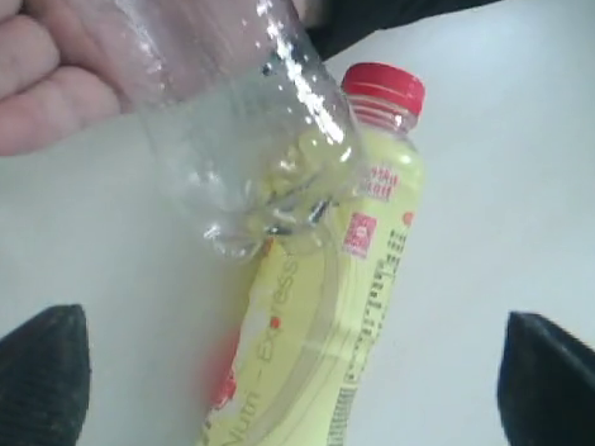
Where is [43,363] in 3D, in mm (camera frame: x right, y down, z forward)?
(-40, 22, 100)

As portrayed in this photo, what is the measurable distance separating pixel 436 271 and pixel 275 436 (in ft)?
0.527

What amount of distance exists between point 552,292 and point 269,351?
0.261m

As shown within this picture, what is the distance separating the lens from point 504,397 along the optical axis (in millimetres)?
121

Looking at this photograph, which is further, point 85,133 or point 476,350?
point 476,350

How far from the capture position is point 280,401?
0.840 feet

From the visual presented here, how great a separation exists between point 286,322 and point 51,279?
0.313ft

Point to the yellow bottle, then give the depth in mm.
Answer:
(324,344), 257 mm

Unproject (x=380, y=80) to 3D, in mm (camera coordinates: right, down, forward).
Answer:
(37, -64, 277)

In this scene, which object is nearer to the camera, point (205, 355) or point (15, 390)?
point (15, 390)

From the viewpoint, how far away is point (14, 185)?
0.781 ft

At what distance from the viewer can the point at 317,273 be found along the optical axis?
259mm

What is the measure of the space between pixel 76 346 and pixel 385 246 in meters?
0.174

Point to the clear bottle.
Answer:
(234, 101)

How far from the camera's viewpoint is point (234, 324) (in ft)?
0.984

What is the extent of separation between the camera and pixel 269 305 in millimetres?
264

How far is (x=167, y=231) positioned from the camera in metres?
0.275

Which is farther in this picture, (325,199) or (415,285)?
(415,285)

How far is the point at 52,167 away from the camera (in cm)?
24.5
